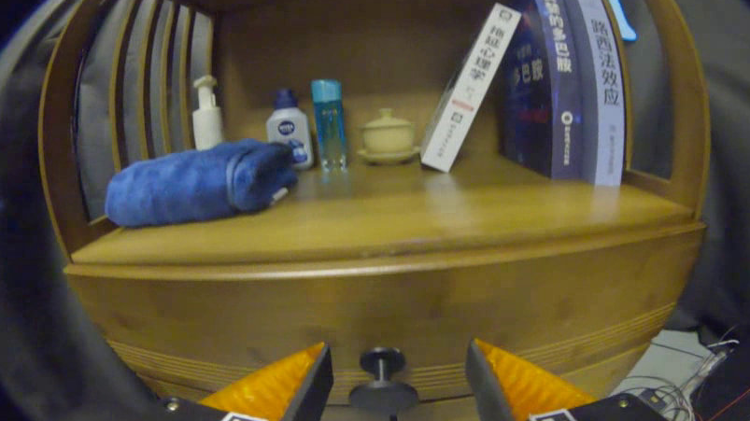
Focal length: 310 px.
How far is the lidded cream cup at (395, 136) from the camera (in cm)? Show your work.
Actual size ≈ 6.8 cm
Opposite edges: (361, 136), (415, 136)
Size in pixels = 415 - 361 = 54 px
Depth = focal length * actual size / size in pixels = 310 * 6.8 / 54 = 39.0 cm
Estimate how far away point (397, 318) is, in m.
0.155
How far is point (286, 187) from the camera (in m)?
0.296
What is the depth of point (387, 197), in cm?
23.6
